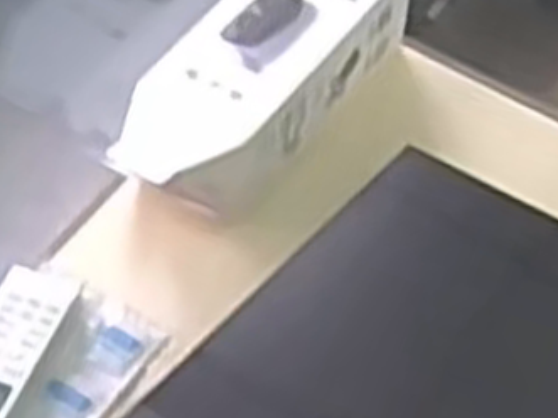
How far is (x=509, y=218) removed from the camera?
7.997 feet

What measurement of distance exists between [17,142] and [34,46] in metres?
0.062

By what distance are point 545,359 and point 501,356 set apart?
0.082 meters

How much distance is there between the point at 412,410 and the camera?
99.31 inches

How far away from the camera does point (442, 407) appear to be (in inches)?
98.66

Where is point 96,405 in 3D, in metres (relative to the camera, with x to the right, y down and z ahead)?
(-0.105, 0.113, 0.786)

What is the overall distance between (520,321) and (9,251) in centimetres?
178.6

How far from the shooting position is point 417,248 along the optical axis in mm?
2474

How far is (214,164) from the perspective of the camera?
2.647ft

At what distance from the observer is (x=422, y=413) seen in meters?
2.516

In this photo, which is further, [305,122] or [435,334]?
[435,334]

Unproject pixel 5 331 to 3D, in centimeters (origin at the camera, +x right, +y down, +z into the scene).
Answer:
(-15.6, 7.0, 78.5)

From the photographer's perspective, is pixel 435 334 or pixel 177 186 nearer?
pixel 177 186

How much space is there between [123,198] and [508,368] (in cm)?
172.8

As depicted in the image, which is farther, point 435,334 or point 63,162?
point 435,334

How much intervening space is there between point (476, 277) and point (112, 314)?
5.640 ft

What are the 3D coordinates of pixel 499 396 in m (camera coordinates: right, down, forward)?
(0.414, 0.353, 2.493)

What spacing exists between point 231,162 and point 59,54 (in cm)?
12.8

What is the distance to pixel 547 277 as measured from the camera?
2460 millimetres

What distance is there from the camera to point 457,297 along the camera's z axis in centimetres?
248.6

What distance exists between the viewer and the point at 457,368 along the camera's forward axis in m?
2.499
